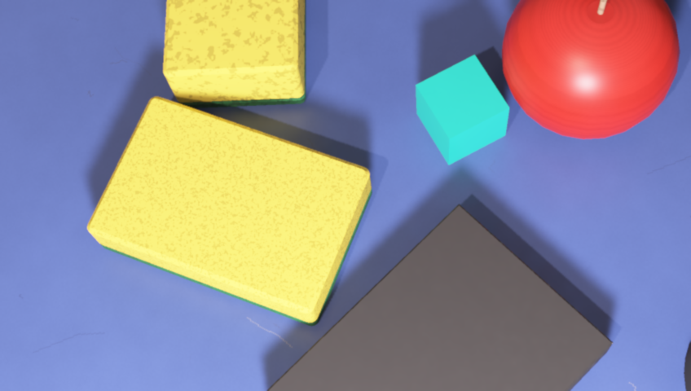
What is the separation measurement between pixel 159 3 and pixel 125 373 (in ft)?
0.619

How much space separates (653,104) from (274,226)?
0.566 feet

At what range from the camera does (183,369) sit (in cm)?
49.5

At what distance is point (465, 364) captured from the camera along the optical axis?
0.466 metres

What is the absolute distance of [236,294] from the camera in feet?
1.625

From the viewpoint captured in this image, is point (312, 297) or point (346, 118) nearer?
point (312, 297)

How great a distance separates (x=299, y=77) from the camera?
0.514 meters

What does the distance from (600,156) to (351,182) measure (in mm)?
119

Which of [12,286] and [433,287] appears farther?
[12,286]

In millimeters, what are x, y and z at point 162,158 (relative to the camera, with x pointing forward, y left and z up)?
(504, 83, 17)

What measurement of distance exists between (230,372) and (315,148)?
0.113 m

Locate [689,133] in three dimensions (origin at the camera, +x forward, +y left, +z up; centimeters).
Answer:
(51.6, -16.0, 2.9)

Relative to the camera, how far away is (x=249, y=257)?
1.588ft

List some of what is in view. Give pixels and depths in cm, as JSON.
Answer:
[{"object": "block", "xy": [461, 109], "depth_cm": 49.6}]

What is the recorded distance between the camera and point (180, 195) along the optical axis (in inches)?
19.56

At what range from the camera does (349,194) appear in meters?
0.491

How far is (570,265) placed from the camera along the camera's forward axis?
1.636ft
